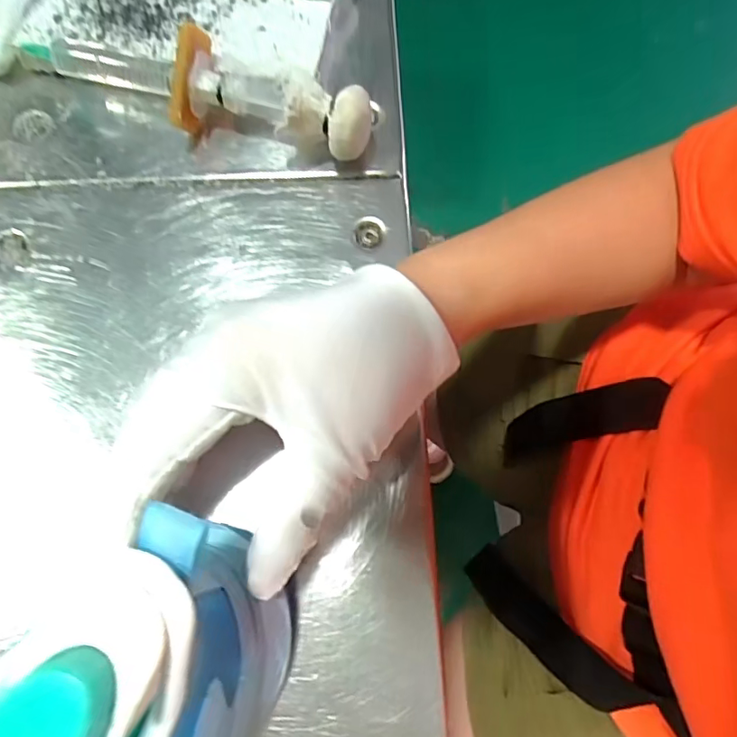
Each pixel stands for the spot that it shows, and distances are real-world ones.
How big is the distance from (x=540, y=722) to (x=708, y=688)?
193 mm

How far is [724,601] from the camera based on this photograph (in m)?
0.227

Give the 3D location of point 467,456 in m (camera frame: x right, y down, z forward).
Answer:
(0.089, 0.079, 0.489)

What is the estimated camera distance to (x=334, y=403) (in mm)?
185

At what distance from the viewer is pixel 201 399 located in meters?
0.181

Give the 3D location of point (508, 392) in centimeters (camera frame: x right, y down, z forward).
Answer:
(11.3, 1.9, 44.0)

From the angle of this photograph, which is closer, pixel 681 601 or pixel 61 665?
pixel 61 665

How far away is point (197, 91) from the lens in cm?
27.0

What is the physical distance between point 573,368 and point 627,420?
0.221 feet

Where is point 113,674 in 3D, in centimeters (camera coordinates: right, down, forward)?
(-5.9, 7.0, 12.5)

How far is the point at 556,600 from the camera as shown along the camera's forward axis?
36.0 cm

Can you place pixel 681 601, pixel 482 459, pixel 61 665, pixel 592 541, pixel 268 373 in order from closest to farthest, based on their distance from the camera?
pixel 61 665, pixel 268 373, pixel 681 601, pixel 592 541, pixel 482 459

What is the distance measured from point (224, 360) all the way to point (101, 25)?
0.232 metres

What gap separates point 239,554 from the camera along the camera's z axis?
0.202m

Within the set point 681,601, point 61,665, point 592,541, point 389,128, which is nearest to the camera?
point 61,665

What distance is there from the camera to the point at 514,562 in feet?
1.375

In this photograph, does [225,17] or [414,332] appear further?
[225,17]

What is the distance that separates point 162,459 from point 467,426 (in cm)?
33.5

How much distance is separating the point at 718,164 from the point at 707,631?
211 millimetres

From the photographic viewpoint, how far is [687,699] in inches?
9.63

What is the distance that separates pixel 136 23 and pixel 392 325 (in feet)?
0.776

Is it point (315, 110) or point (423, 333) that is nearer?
point (423, 333)

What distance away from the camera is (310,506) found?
184 millimetres
